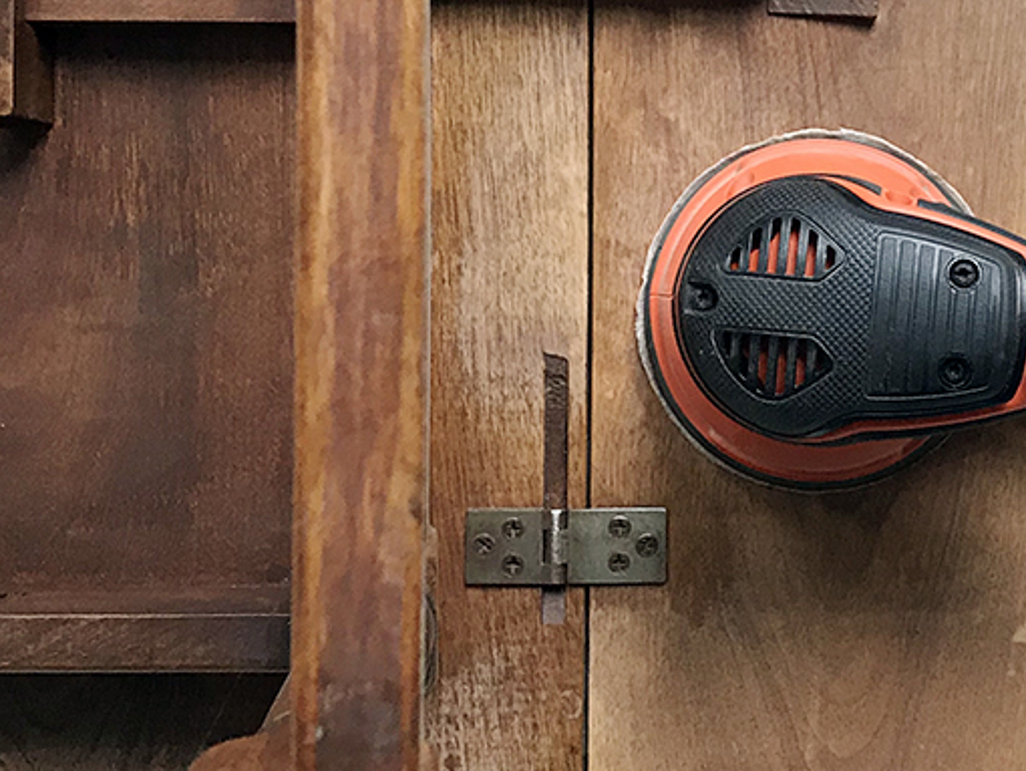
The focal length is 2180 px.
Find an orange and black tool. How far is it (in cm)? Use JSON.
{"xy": [851, 315], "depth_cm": 72.2}
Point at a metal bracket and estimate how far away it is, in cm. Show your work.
Pixel: (568, 546)
Endpoints: (467, 548), (664, 544)
Size in pixels = sqrt((664 - 467)^2 + (548 - 544)^2) = 197 px
Physical size ≈ 7.1 cm
Depth = focal length * physical size / size in pixels = 2180 * 7.1 / 197 = 78.6 cm
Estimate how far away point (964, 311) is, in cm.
72.2
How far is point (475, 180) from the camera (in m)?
0.79
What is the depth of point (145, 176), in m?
0.79
